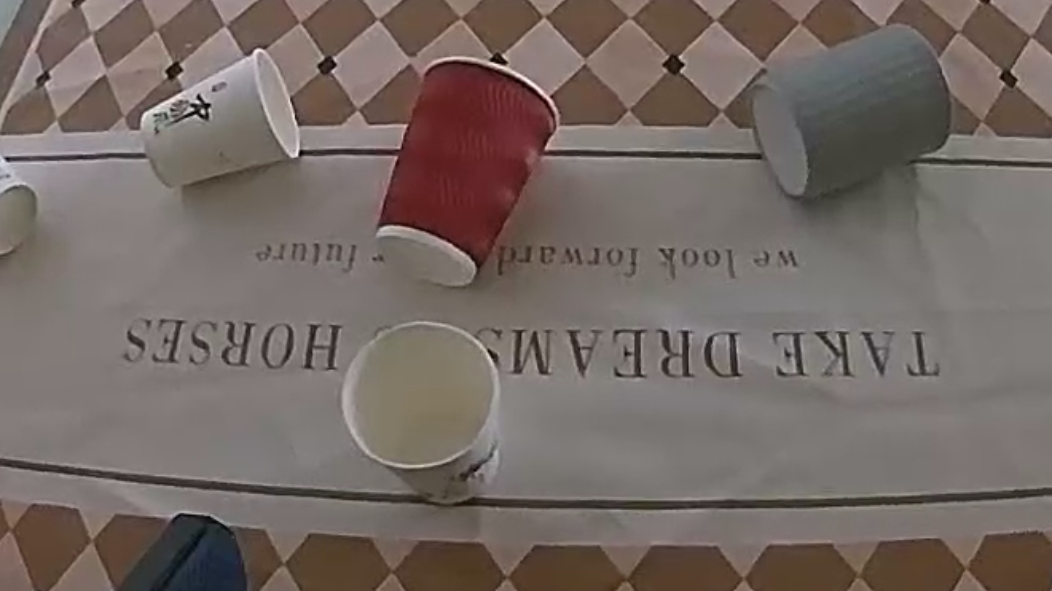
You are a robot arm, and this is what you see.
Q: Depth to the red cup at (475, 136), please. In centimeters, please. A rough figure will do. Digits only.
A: 54
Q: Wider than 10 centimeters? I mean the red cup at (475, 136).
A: Nope.
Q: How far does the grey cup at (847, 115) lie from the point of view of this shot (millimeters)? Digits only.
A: 556
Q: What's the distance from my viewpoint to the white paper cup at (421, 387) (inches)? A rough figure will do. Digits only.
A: 18
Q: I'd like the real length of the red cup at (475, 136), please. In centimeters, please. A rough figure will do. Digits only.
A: 13
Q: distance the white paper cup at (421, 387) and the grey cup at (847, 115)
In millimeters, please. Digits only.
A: 282
